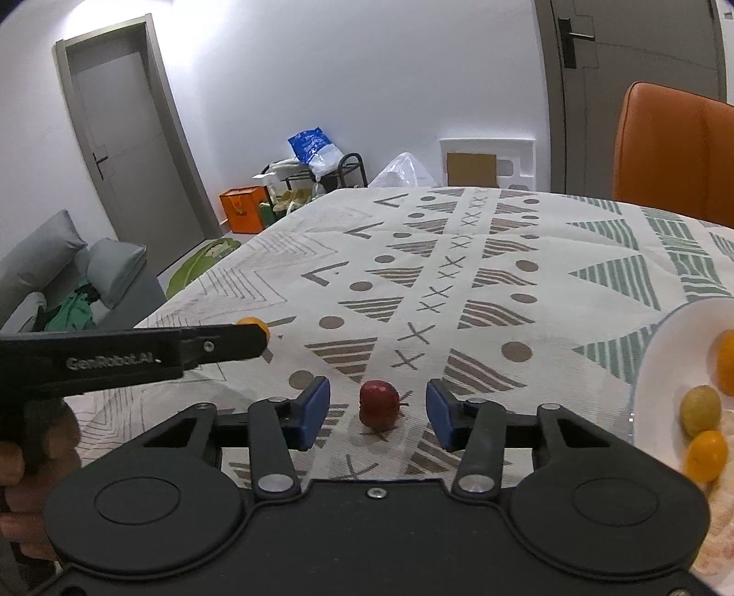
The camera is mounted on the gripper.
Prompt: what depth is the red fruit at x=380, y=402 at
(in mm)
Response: It's roughly 167 millimetres from the lens.

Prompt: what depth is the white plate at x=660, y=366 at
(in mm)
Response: It's roughly 123 millimetres from the lens.

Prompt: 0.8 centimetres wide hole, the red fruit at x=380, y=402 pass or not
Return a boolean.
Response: False

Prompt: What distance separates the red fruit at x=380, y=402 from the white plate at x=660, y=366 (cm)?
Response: approx 14.6 centimetres

